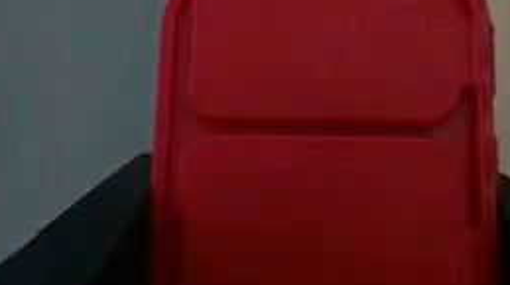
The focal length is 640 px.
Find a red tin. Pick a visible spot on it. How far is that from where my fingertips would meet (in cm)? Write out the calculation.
Where the fingertips would meet: pixel (323, 187), depth ≈ 11.0 cm
Red tin: pixel (323, 185), depth ≈ 8.0 cm
Ahead = object depth - fingertip depth = 8.0 - 11.0 = -3.0 cm
Right of the fingertips ≈ -0.3 cm
Down from the fingertips ≈ -0.5 cm
Distance = √(ahead² + right² + down²) = √((-3.0)² + (-0.3)² + (-0.5)²) = 3.1 cm
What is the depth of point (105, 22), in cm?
113.9
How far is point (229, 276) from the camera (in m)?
0.079
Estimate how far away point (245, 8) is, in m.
0.086
